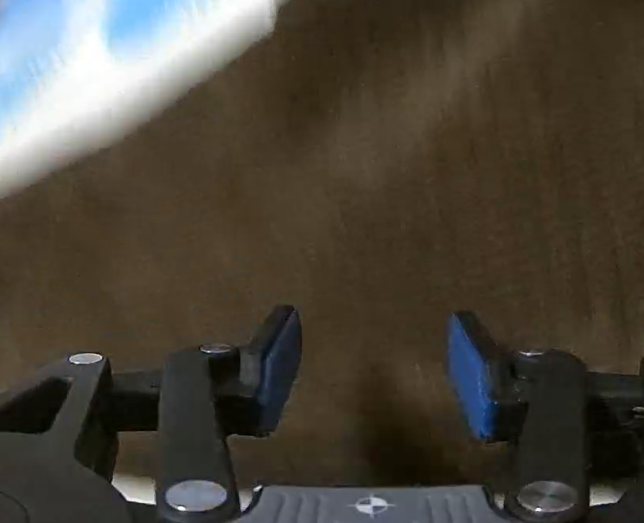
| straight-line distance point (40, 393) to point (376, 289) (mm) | 147 |
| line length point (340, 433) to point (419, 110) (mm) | 130 |
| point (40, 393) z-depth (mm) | 85 |
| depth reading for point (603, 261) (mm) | 168 |
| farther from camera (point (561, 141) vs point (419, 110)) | point (419, 110) |
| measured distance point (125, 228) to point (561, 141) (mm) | 237 |
